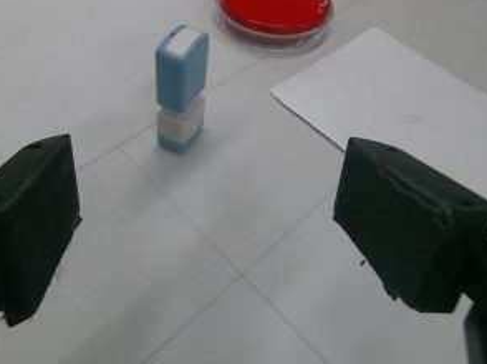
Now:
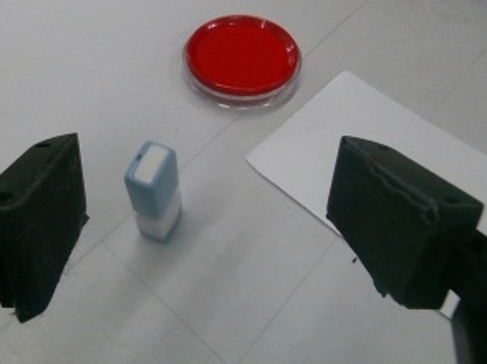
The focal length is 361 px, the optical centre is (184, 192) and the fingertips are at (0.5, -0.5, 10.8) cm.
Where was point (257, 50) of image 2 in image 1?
out of view
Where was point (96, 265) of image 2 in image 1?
[110, 167]
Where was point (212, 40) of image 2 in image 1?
out of view
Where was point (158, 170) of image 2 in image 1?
[190, 45]
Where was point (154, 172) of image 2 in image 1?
[187, 46]
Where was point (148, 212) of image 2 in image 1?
[172, 104]
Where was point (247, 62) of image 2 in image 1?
[279, 5]
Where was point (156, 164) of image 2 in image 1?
[189, 42]
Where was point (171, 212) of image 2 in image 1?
[193, 119]
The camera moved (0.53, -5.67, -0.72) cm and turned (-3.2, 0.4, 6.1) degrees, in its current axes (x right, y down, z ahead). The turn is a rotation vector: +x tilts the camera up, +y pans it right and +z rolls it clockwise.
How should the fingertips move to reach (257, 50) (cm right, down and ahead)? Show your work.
In image 1: out of view, so can't triangulate
Depth by eye ≈ 24.3 cm
Right of the camera = (x − centre x) × depth / focal length = (257 − 184) × 24.3 / 361 = 4.9 cm
Down from the camera = (y − centre y) × depth / focal length = (50 − 192) × 24.3 / 361 = -9.6 cm
Offset = (right, down, depth) − fingertips = (4.9, -9.6, 24.3) − (0.5, -0.5, 10.8) = (4.4, -9.1, 13.5) cm
Would the fingertips close on that exact spot? no
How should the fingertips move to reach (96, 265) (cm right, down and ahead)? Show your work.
In image 1: (110, 167)
Lens distortion: small
With the camera's turn undone = (110, 167) rotated by (3.2, -0.4, -6.1) degrees = (104, 155)
Shift in y = 155 − 265 = -110 px
Pixels from centre = 155 − 192 = -37 px
Depth = (focal length × move down − pixels from centre × move ahead) / shift = (361 × (-5.67) − (-37) × (-0.72)) / (-110) = (-2046.87 − 26.64) / (-110) = -2073.51 / (-110) = 18.9 cm
Right of the camera = (x − centre x) × depth / focal length = (96 − 184) × 18.9 / 361 = -4.6 cm
Down from the camera = (y − centre y) × depth / focal length = (265 − 192) × 18.9 / 361 = 3.8 cm
Offset = (right, down, depth) − fingertips = (-4.6, 3.8, 18.9) − (0.5, -0.5, 10.8) = (-5.1, 4.3, 8.1) cm
Would the fingertips close on that exact spot? no
